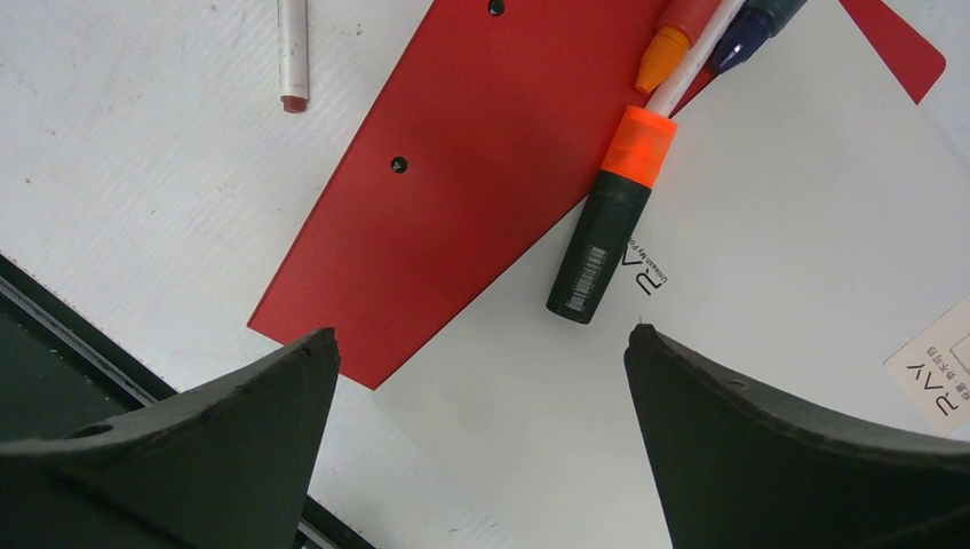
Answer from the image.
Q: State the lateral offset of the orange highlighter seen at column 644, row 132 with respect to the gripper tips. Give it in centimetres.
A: 7.5 centimetres to the right
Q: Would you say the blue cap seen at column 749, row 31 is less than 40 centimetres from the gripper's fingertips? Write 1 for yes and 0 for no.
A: 1
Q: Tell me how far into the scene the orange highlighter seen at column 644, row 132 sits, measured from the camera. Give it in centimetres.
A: 22.8 centimetres
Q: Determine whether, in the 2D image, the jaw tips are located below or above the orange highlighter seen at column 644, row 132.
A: below
